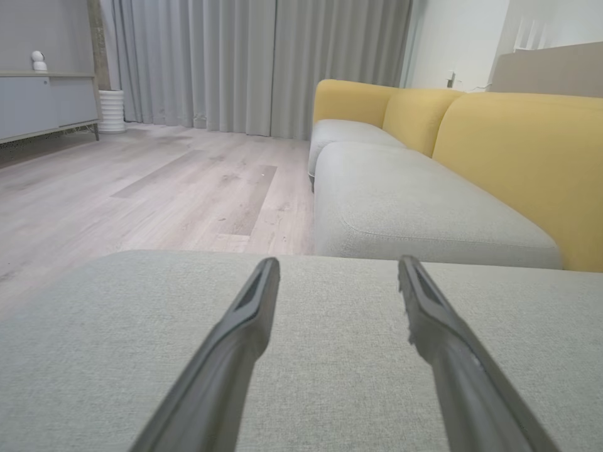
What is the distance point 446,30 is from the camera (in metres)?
2.295

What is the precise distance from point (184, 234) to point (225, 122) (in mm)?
2750

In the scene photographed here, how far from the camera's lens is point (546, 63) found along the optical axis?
1.227 metres

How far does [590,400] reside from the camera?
0.225 meters

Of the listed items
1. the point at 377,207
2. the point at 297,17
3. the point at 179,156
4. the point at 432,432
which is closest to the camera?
the point at 432,432

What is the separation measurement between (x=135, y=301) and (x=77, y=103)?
270.6 centimetres

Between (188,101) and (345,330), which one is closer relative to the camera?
(345,330)

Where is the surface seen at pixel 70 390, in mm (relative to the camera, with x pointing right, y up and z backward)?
(-177, -126, -242)

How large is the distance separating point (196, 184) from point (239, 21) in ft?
7.744

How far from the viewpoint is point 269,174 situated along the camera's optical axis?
86.97 inches

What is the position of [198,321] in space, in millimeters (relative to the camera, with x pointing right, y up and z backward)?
(-102, -95, -312)

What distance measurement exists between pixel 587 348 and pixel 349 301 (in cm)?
25.9

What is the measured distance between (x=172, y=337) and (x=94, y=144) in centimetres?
283.1

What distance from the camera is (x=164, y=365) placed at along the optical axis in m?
0.263

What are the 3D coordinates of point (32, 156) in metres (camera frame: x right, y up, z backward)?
(-1.741, 0.451, -2.144)

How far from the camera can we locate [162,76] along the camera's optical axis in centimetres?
354.7

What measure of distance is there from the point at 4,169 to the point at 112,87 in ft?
5.886

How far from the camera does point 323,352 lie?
27.5cm

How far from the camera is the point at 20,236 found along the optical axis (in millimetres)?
1192

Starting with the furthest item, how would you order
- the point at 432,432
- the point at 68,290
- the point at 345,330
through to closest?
1. the point at 68,290
2. the point at 345,330
3. the point at 432,432

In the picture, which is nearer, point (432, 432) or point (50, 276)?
point (432, 432)

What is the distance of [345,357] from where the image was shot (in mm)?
269

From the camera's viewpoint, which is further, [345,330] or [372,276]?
[372,276]
